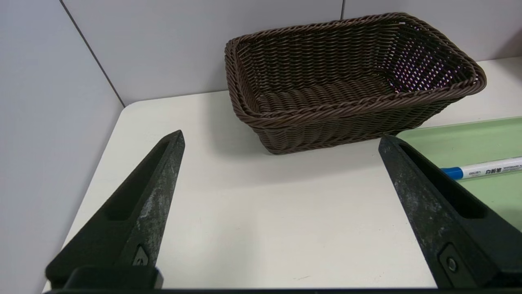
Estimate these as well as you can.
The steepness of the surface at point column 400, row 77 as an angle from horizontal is 71°.
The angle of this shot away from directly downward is 43°.
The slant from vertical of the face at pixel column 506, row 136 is 89°.
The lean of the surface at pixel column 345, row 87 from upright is 89°.
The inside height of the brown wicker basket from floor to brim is 3.6 in.
